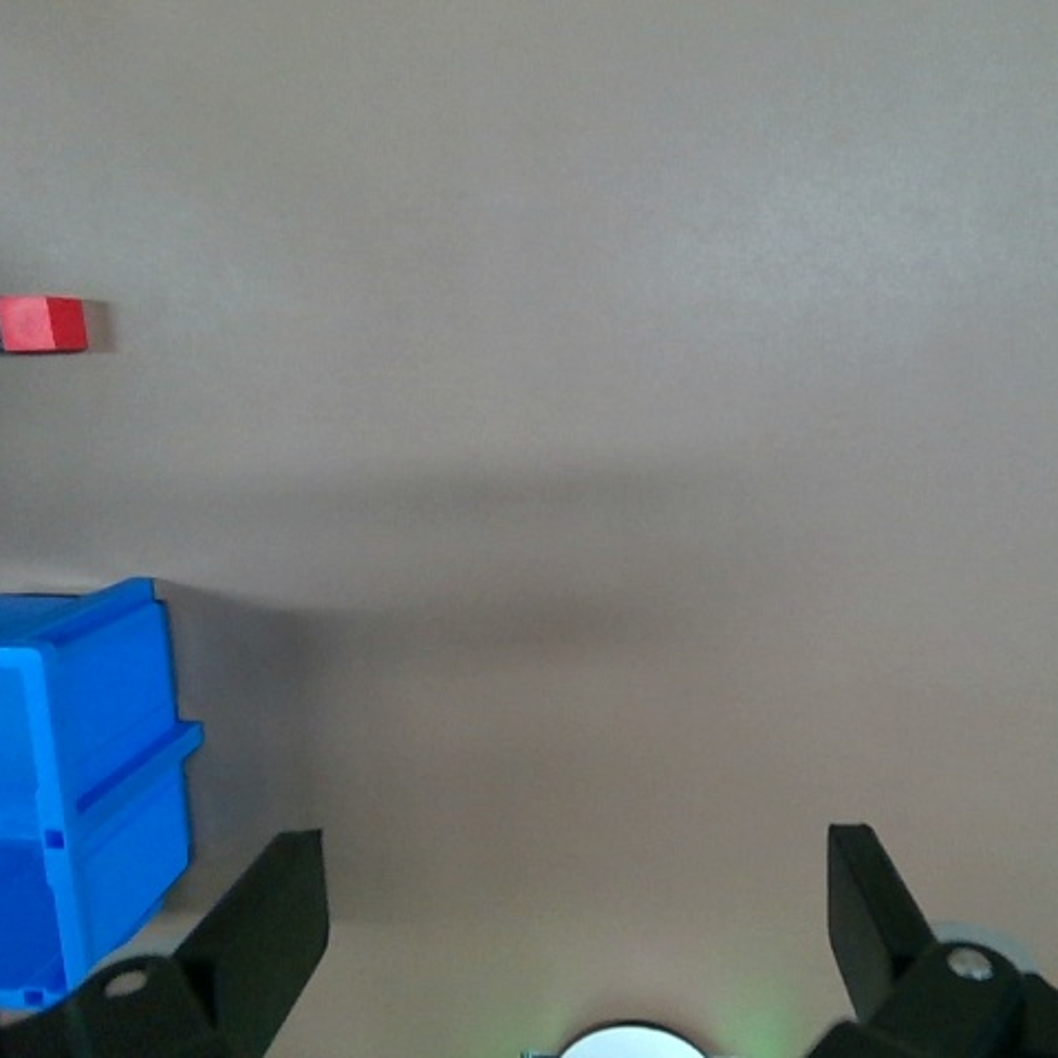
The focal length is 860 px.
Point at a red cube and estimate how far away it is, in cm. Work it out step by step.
Location: (38, 325)
Endpoints: (41, 296), (41, 351)
Apparent span = 351 − 296 = 55 px
Real span ≈ 3.6 cm
Distance = focal length × real span / apparent span = 860 × 3.6 / 55 = 56.3 cm
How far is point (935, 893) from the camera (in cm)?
64.0
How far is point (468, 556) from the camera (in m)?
0.61
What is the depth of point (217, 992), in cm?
11.2
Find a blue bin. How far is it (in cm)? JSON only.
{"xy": [58, 743], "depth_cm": 51.1}
